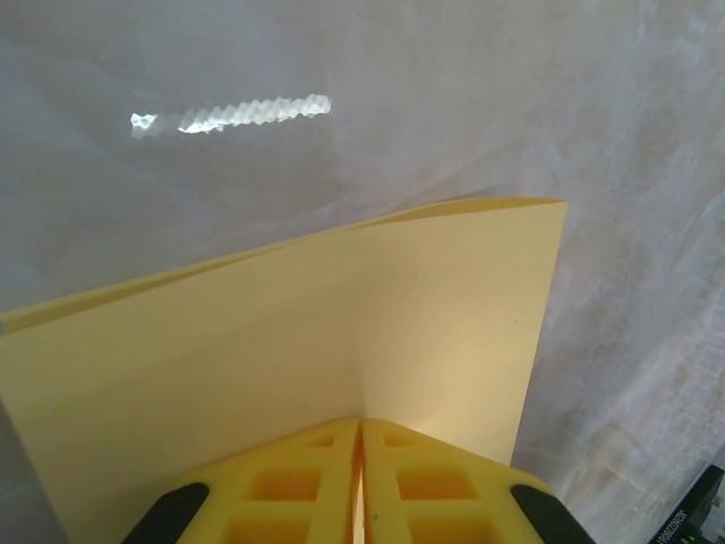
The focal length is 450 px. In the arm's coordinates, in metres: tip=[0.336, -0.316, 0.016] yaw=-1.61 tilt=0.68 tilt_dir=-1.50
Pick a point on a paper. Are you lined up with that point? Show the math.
Paper: at (401, 317)
Where the gripper would land, going straight down: (359, 438)
Gap right in the picture: about 0.008 m
Gap up in the picture: about 0.027 m
Picture right, in the arm's axes = (cos(yaw), sin(yaw)) = (cos(-1.61), sin(-1.61)) = (-0.039, -0.999)
Picture up, in the arm's axes = (-sin(yaw), cos(yaw)) = (0.999, -0.039)
Move = gap right * picture right + gap up * picture up = 0.008 * (-0.039, -0.999) + 0.027 * (0.999, -0.039) = (0.027, -0.009) m
New position = tip + move = (0.336, -0.316) + (0.027, -0.009) = (0.363, -0.325) m
Length of the move = sqrt(0.027^2 + (-0.009)^2) = 0.028 m
Lined up (within 0.02 m)? 0.028 >= 0.02, so no
